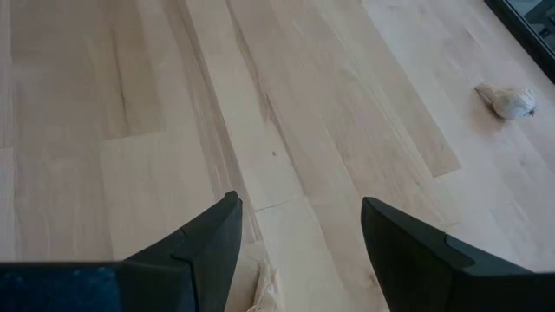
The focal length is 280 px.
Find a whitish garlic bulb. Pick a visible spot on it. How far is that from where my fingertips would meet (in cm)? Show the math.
Where the fingertips would meet: pixel (306, 204), depth ≈ 10.9 cm
Whitish garlic bulb: pixel (512, 100), depth ≈ 33.5 cm
Ahead = object depth - fingertip depth = 33.5 - 10.9 = 22.6 cm
Right of the fingertips ≈ 27.0 cm
Down from the fingertips ≈ -8.6 cm
Distance = sqrt(ahead^2 + right^2 + down^2) = sqrt(22.6^2 + 27.0^2 + (-8.6)^2) = 36.2 cm
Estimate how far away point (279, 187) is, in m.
0.225
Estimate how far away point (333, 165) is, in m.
0.249
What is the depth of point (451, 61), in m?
0.385
